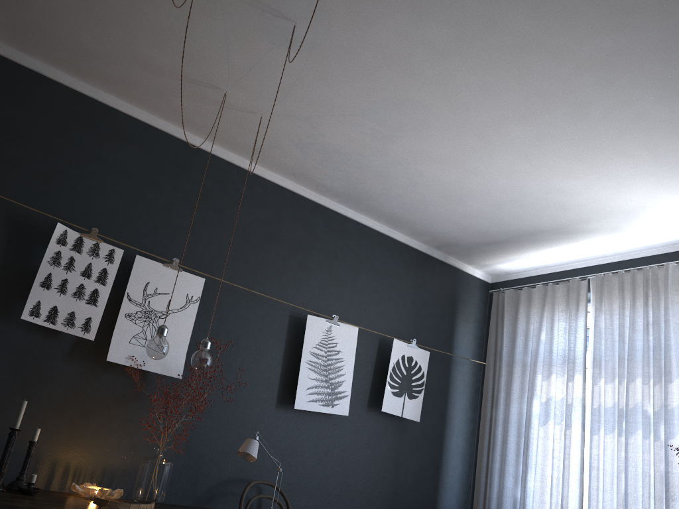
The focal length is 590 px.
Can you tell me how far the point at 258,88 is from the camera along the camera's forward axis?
331 cm

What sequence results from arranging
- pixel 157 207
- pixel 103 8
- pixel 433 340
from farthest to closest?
pixel 433 340 → pixel 157 207 → pixel 103 8

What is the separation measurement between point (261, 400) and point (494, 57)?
2.57 meters

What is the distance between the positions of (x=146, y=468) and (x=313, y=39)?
2.39 metres

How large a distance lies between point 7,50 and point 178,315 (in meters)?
1.80

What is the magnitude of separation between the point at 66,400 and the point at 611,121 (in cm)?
329

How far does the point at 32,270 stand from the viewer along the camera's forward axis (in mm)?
3254

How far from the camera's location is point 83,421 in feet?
10.8

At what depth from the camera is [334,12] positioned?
266 cm

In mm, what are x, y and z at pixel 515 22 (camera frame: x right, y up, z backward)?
(758, 1042, -2533)

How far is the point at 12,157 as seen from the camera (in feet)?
10.8

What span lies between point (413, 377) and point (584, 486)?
4.64ft

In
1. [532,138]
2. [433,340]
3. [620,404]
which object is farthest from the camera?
[433,340]

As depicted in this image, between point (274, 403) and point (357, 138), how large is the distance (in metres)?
1.85

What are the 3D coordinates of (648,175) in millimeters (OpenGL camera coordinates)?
(1837, 522, -3491)

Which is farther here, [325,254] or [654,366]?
[325,254]

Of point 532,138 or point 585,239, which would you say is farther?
point 585,239

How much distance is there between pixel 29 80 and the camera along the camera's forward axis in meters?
3.41

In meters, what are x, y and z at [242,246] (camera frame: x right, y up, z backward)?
(-0.67, 0.12, -4.06)

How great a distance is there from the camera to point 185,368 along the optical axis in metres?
3.68

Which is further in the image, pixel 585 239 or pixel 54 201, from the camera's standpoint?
pixel 585 239

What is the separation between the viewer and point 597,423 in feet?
13.4

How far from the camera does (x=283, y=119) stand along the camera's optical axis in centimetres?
358
